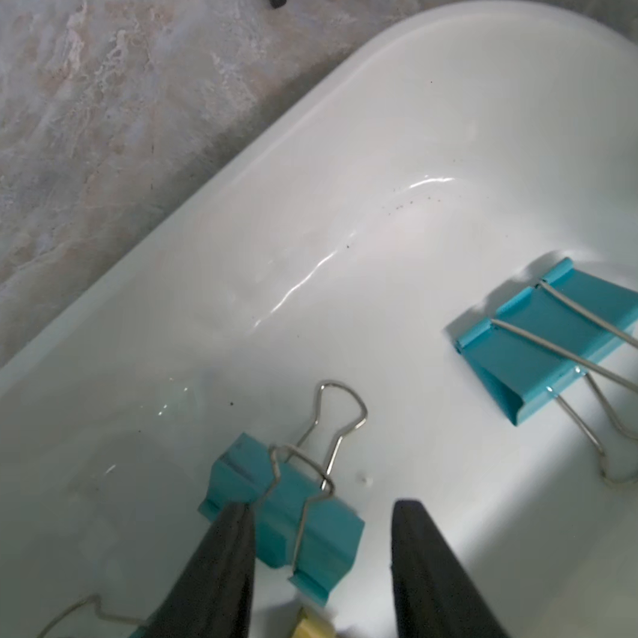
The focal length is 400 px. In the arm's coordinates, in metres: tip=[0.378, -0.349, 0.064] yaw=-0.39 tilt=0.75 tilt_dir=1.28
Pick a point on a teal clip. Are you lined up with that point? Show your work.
Teal clip: pixel (282, 518)
Spot straight below the gripper: (333, 487)
Offset right in the picture ≈ -0.016 m
Offset up in the picture ≈ -0.006 m
Picture right, in the arm's axes = (cos(yaw), sin(yaw)) = (cos(-0.39), sin(-0.39)) = (0.925, -0.380)
Picture up, in the arm's axes = (-sin(yaw), cos(yaw)) = (0.380, 0.925)
Move = offset right · picture right + offset up · picture up = -0.016 · (0.925, -0.380) + (-0.006) · (0.380, 0.925) = (-0.017, 0.001) m
Target = tip + move = (0.378, -0.349) + (-0.017, 0.001) = (0.361, -0.348) m
Distance to move = √((-0.017)² + 0.001²) = 0.017 m
Lined up (within 0.02 m)? 0.017 < 0.02, so yes
